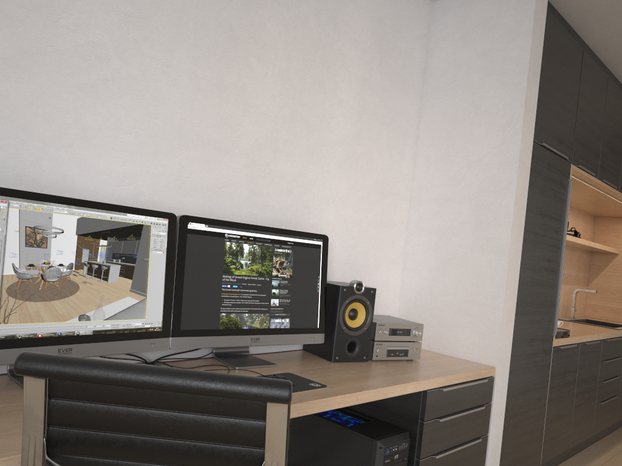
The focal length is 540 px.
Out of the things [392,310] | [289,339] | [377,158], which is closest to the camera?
[289,339]

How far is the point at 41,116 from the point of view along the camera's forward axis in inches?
63.2

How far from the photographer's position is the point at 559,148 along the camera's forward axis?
3031 millimetres

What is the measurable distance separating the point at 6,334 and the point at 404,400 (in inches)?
59.0

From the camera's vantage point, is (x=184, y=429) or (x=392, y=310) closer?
(x=184, y=429)

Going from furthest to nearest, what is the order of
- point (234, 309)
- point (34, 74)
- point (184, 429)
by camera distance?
point (234, 309)
point (34, 74)
point (184, 429)

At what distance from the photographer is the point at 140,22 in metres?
1.81

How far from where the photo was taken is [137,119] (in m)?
1.83

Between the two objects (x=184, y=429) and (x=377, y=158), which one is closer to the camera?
(x=184, y=429)

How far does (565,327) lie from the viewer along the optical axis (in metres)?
4.00

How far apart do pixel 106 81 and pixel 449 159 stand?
72.0 inches

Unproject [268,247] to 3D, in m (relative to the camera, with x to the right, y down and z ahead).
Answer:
(-0.17, 0.06, 2.11)

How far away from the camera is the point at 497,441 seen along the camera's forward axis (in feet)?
8.76

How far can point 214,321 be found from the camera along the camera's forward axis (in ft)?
6.33

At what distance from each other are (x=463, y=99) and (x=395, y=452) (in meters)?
1.83

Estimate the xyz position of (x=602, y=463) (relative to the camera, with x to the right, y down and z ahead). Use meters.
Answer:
(1.97, 1.56, 3.63)

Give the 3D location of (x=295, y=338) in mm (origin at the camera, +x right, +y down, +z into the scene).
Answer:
(-63, 429, 2180)

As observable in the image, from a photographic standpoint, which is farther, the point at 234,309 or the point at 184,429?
the point at 234,309

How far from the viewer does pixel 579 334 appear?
12.1 feet

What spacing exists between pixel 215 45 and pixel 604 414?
12.7 ft

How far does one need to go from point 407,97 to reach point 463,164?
19.1 inches

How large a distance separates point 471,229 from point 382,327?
2.50ft

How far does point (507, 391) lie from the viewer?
273 cm
